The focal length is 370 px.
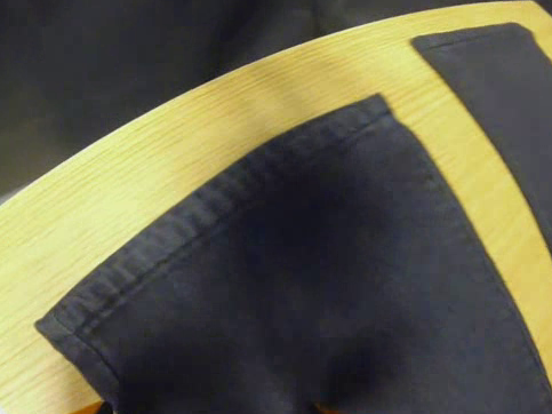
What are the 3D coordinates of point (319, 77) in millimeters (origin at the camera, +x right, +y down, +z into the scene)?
(26, -81, 189)

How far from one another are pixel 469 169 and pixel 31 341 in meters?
0.248

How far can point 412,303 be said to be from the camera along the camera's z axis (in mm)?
158

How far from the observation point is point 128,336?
5.21 inches

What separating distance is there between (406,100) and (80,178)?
17.7cm

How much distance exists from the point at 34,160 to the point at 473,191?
0.909 metres

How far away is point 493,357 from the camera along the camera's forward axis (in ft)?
0.520

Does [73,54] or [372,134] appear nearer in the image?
[372,134]

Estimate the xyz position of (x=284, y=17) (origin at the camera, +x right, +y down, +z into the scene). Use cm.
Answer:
(3.9, -48.5, 72.3)

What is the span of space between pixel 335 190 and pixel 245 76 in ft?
0.271

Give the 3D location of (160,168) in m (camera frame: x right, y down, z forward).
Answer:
(-0.052, -0.021, 0.162)

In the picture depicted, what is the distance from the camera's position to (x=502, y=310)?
0.167 metres

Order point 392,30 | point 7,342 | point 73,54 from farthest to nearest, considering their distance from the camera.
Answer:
point 73,54 → point 392,30 → point 7,342

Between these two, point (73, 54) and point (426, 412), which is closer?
point (426, 412)

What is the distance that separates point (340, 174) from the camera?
17.0cm

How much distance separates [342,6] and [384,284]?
746 millimetres

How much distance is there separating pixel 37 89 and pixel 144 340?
2.053ft

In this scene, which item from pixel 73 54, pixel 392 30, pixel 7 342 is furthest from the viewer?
pixel 73 54

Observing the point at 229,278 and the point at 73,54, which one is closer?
the point at 229,278

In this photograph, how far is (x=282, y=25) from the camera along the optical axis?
746mm

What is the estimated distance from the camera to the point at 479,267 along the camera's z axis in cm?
17.0

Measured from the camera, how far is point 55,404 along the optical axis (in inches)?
4.77

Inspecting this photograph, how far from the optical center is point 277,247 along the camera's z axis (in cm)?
15.5
